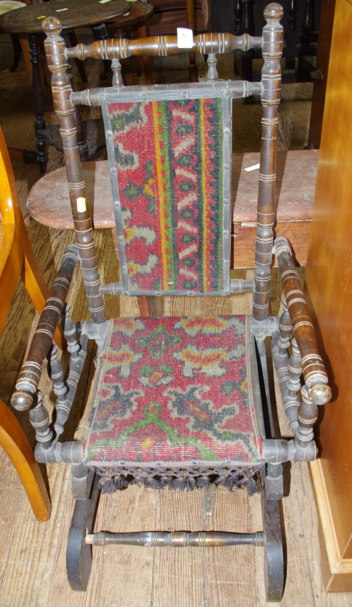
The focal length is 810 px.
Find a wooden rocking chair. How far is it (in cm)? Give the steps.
Position in the image: (173, 360)
Opposite edges: (169, 38), (181, 543)
Apparent size = √((181 − 169)² + (543 − 38)²) = 505 px
Real size ≈ 72.1 cm
Depth = focal length × real size ÷ apparent size = 810 × 72.1 ÷ 505 = 115.6 cm
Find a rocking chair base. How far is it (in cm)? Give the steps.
Position in the image: (174, 539)
Opposite edges: (68, 537), (281, 547)
Apparent size = √((281 − 68)² + (547 − 537)²) = 213 px
Real size ≈ 31.6 cm
Depth = focal length × real size ÷ apparent size = 810 × 31.6 ÷ 213 = 120.2 cm
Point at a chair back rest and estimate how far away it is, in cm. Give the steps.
Position in the image: (170, 157)
Opposite edges: (162, 38), (177, 293)
Apparent size = √((177 − 162)² + (293 − 38)²) = 255 px
Real size ≈ 36.1 cm
Depth = focal length × real size ÷ apparent size = 810 × 36.1 ÷ 255 = 114.7 cm
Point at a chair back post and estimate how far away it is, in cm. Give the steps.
Position in the image: (268, 158)
Opposite edges: (260, 319), (275, 5)
Apparent size = √((275 − 260)² + (319 − 5)²) = 314 px
Real size ≈ 43.6 cm
Depth = focal length × real size ÷ apparent size = 810 × 43.6 ÷ 314 = 112.5 cm
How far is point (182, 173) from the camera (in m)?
1.149
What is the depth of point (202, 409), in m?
1.134
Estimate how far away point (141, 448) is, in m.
1.091
